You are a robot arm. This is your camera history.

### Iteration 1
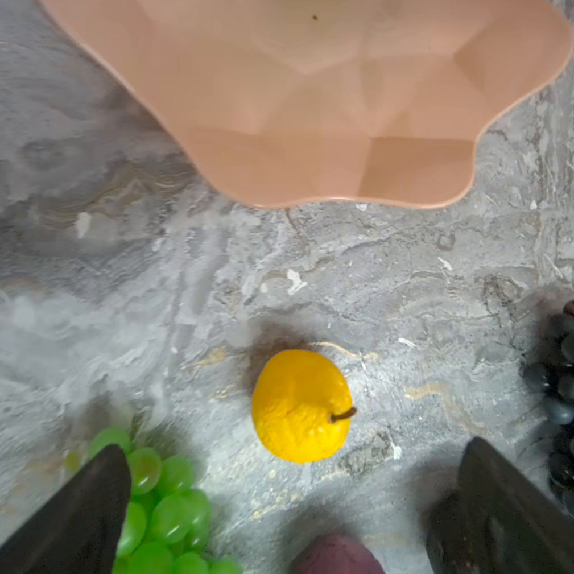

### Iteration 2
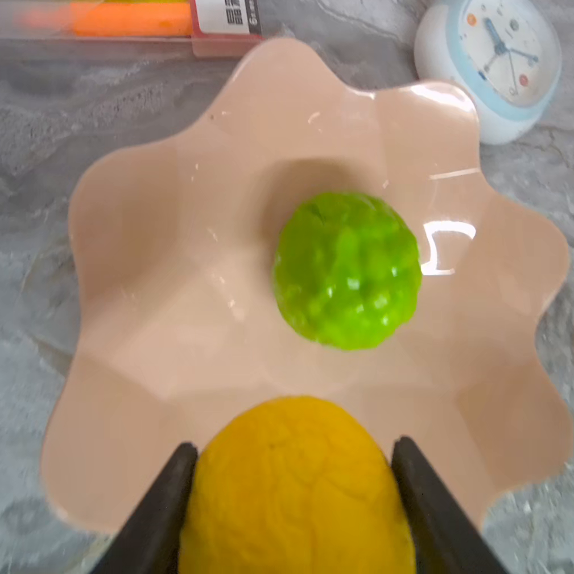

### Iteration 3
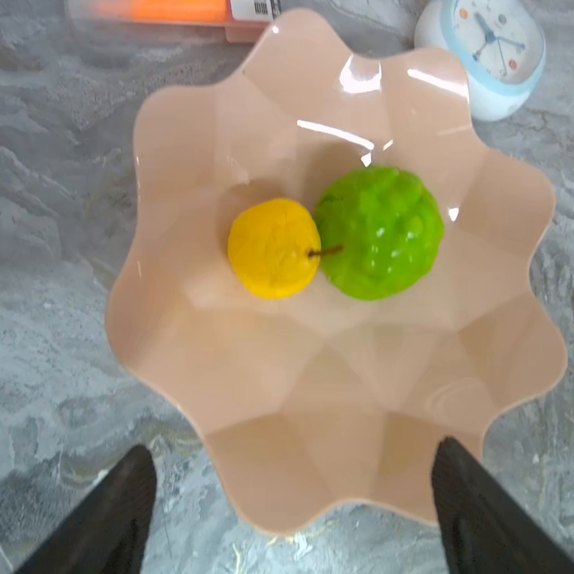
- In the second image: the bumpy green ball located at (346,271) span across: 6.9 cm
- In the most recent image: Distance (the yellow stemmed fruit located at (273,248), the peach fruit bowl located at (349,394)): 9.8 cm
